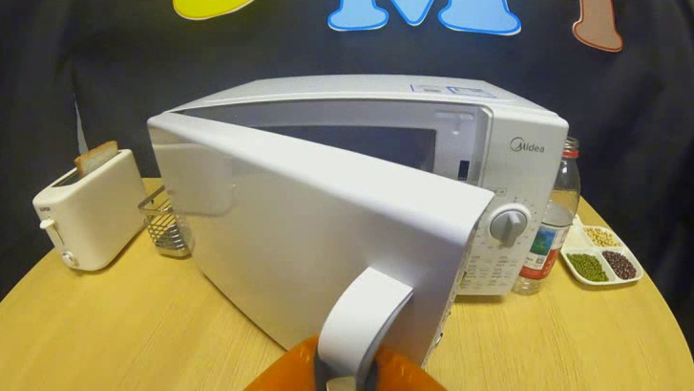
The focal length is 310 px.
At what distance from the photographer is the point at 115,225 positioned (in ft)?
1.44

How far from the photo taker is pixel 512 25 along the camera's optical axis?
433mm

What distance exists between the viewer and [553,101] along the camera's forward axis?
490 millimetres

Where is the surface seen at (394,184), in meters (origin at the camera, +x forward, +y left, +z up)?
(0.112, -0.017, 0.005)

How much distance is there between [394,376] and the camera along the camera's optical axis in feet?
0.32

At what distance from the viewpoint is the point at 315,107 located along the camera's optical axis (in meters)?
0.25

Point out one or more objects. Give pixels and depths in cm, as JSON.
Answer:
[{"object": "plastic bottle", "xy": [557, 217], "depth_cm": 27.3}, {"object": "round dial", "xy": [509, 224], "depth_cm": 25.8}, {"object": "door handle", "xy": [359, 321], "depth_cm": 10.4}, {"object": "wooden table", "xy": [109, 351], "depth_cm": 25.5}, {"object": "white microwave", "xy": [492, 141], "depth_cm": 22.2}, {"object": "white toaster", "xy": [86, 212], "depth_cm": 36.6}]

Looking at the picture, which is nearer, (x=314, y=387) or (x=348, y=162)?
(x=314, y=387)

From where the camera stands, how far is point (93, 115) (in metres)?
0.66

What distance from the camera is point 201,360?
25.8 cm

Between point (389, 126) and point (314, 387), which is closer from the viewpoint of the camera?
point (314, 387)

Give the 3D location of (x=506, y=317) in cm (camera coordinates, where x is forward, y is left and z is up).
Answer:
(29.7, -18.2, -15.5)

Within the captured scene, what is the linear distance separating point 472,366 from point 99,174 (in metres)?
0.61

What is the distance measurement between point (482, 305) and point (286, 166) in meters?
0.31

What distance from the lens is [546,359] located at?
0.767 ft

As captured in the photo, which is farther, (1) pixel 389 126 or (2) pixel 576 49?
(2) pixel 576 49

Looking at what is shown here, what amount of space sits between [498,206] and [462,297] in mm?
149

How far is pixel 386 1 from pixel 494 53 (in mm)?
225
